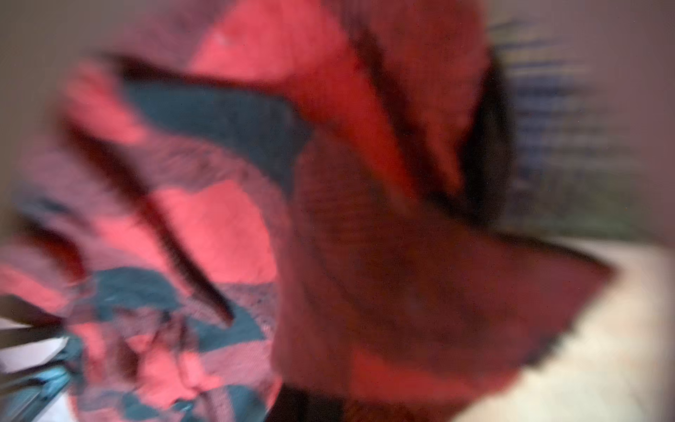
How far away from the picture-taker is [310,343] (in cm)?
7.9

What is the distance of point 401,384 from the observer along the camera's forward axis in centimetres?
7.2

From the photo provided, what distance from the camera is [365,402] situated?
0.07m

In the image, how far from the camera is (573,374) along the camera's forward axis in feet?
0.29

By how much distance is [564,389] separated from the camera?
0.295 ft

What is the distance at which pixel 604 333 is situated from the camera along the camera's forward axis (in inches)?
3.18

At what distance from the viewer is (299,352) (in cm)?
7.8

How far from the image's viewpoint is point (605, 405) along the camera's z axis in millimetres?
87

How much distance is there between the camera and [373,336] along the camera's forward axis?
7.7 cm
